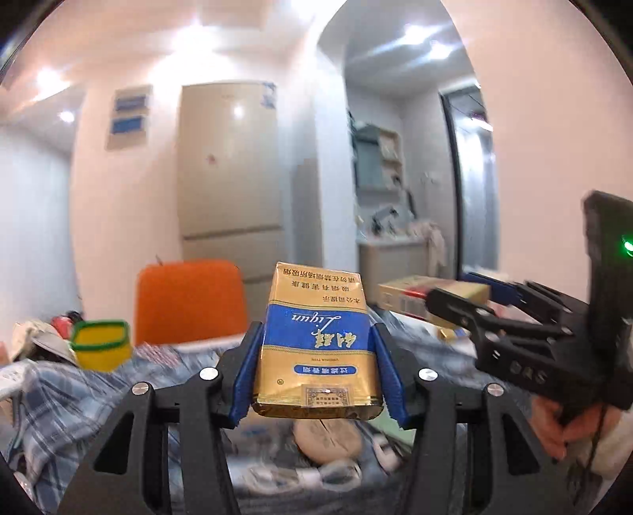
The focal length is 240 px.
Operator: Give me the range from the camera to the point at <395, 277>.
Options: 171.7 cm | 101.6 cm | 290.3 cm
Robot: 171.7 cm
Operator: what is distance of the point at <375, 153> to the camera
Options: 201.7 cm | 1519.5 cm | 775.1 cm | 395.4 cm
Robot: 201.7 cm
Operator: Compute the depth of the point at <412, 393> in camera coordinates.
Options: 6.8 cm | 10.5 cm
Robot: 6.8 cm
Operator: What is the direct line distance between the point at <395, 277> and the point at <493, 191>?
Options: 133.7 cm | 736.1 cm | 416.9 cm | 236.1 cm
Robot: 236.1 cm
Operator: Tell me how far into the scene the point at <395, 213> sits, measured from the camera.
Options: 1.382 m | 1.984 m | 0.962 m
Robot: 1.984 m
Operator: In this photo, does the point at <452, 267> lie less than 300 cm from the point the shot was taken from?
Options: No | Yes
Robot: Yes
